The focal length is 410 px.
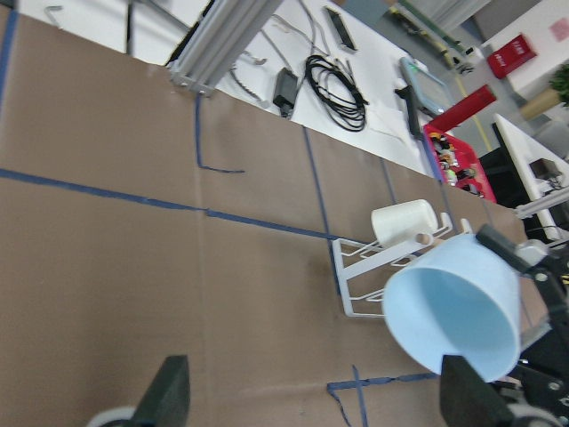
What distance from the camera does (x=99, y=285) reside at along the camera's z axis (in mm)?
428

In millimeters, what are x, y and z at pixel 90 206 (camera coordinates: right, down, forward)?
(-213, -9, 448)

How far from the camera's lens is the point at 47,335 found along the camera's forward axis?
38.7 centimetres

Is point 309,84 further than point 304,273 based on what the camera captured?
Yes

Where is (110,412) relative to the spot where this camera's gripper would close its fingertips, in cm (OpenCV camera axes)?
(-17.7, 12.7, 22.4)

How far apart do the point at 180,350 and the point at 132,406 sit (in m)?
0.071

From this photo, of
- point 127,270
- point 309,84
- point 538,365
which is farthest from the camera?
point 309,84

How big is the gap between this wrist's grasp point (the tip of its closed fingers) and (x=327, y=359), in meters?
0.435

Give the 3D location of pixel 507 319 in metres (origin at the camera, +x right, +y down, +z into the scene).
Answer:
(0.170, 0.081, 0.318)

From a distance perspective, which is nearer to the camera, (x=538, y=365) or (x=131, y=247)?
(x=538, y=365)

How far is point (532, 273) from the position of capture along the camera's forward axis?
0.354 metres

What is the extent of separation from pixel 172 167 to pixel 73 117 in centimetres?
12.4

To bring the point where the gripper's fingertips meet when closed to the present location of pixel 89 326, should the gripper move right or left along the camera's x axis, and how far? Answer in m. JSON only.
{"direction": "left", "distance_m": 0.209}

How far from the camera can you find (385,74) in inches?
42.47

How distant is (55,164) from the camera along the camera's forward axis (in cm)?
44.1

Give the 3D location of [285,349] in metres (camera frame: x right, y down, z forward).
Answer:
(-0.001, 0.174, 0.536)

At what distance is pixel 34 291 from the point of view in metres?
0.392

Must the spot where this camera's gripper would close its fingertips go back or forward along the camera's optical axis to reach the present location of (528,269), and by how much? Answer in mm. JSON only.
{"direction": "forward", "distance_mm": 194}

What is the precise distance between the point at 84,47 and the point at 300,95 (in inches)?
15.18

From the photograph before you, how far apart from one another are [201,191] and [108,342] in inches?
8.33

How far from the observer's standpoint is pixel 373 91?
3.349 ft

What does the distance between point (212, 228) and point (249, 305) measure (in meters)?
0.109

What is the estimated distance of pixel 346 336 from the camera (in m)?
0.603

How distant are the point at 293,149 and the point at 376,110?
0.416 meters

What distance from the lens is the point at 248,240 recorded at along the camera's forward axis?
1.825 feet

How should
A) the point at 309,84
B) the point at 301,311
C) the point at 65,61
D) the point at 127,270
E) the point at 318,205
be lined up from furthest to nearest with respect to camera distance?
the point at 309,84
the point at 318,205
the point at 301,311
the point at 65,61
the point at 127,270
